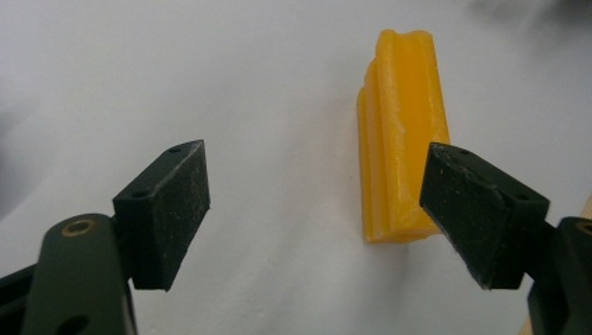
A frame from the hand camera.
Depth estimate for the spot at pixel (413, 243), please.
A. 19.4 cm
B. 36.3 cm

A

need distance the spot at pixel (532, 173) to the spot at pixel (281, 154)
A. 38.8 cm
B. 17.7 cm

B

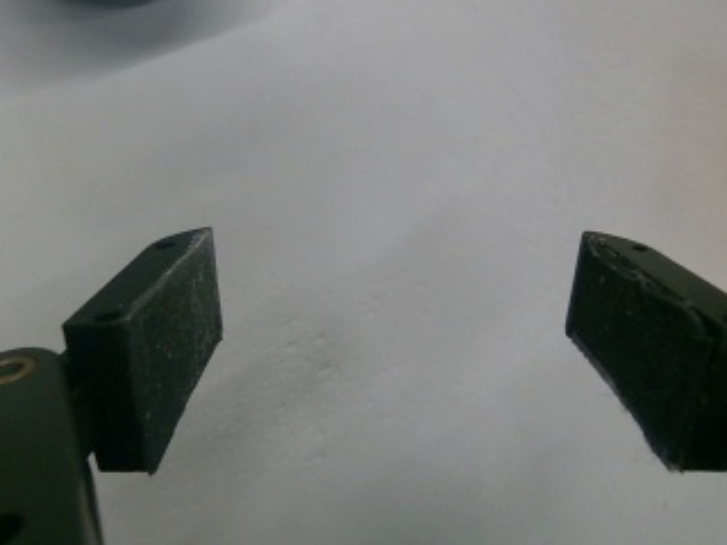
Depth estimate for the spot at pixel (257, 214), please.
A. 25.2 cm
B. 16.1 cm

B

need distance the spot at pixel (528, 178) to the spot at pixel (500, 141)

1.8 cm.

